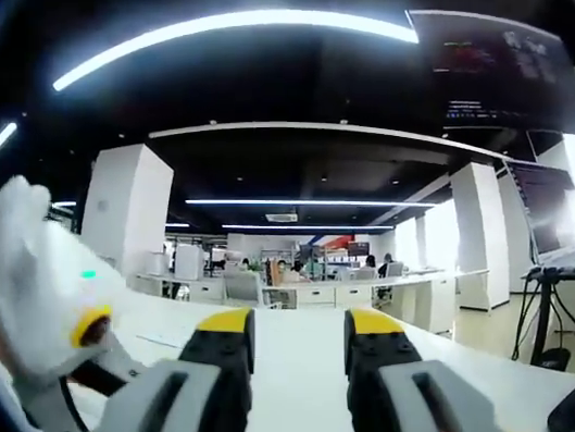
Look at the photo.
The distance between the lens and point 330,341 is 0.52m.
Between point 473,260 and point 274,94, the greater distance from the camera belongs to point 473,260.
As the crow flies, point 375,247 to point 309,227 is 1.56m.
The z-distance from the camera to point 323,288 is 2.25m.
